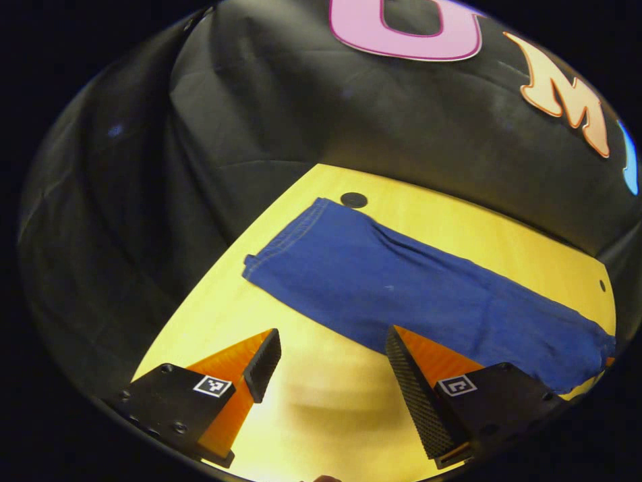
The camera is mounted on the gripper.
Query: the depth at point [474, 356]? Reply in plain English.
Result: Roughly 16.6 cm.
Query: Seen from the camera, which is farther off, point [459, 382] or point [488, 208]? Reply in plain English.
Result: Point [488, 208], it's more distant.
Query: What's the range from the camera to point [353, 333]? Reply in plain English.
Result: It's roughly 21.3 cm from the lens.
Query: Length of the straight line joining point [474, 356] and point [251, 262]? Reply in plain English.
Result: Just about 31.7 cm.
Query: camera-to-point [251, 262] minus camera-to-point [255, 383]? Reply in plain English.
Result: By about 20.0 cm.
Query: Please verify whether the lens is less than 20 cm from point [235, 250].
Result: no
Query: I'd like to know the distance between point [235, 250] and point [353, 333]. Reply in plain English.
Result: Close to 22.3 cm.
